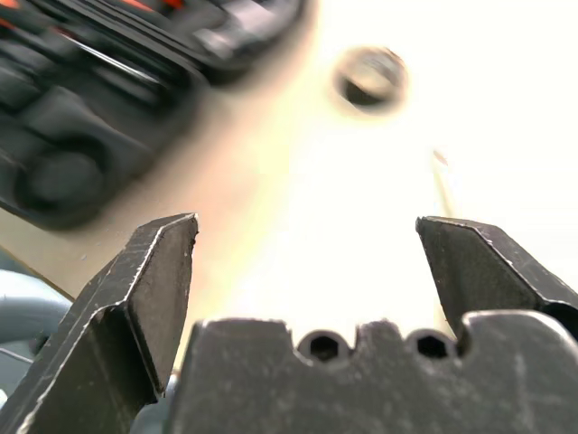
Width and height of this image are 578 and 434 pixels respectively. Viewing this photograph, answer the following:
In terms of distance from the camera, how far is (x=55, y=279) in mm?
193

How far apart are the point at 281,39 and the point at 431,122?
134mm

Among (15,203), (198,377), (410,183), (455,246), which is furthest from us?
(410,183)

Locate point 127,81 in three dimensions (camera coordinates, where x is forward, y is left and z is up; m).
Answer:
(0.240, 0.107, 0.088)

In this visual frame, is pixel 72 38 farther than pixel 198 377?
Yes

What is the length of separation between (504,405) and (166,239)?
6.5 centimetres

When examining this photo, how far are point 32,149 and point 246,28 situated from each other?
164mm

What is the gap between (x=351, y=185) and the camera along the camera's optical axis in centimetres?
23.3

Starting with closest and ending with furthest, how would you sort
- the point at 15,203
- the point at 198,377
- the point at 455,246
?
the point at 198,377, the point at 455,246, the point at 15,203

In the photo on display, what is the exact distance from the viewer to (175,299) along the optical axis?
0.081m

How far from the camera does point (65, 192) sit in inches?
7.74

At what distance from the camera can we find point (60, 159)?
0.207m

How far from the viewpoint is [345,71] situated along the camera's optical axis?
0.898ft

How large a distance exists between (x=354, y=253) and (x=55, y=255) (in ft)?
0.560

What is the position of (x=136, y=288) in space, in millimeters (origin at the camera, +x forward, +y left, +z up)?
(61, 26, -13)

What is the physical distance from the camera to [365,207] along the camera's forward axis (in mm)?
227

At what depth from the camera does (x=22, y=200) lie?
0.631 ft

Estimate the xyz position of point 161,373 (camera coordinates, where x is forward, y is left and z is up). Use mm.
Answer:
(69, 24, -31)

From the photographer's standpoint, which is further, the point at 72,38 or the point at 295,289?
the point at 72,38

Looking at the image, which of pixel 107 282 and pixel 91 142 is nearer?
pixel 107 282

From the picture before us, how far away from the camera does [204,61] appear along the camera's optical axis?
0.810ft

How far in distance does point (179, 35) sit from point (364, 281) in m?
0.210

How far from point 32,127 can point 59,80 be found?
0.150 feet
